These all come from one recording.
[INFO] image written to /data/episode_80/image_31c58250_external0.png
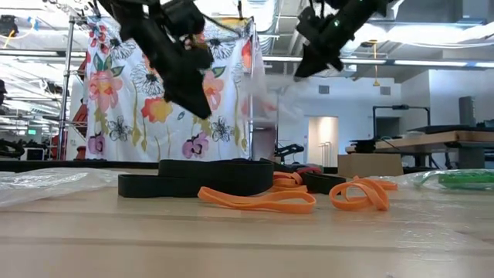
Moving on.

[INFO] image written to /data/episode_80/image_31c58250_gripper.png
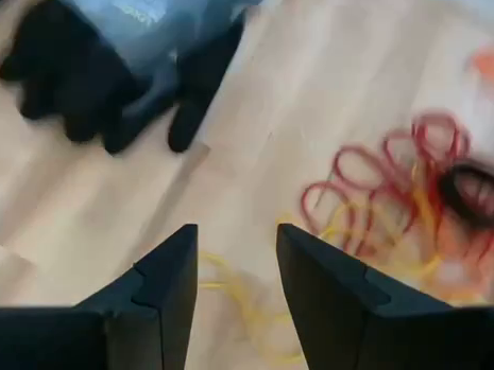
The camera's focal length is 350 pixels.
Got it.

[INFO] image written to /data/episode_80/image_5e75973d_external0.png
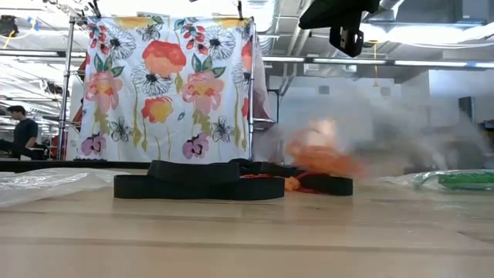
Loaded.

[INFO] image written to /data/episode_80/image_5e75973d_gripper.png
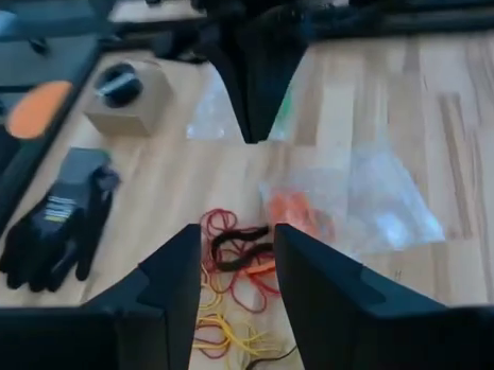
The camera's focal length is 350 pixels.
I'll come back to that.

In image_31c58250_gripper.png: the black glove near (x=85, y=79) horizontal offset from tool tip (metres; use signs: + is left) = 0.088
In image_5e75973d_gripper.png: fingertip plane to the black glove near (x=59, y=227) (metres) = 0.343
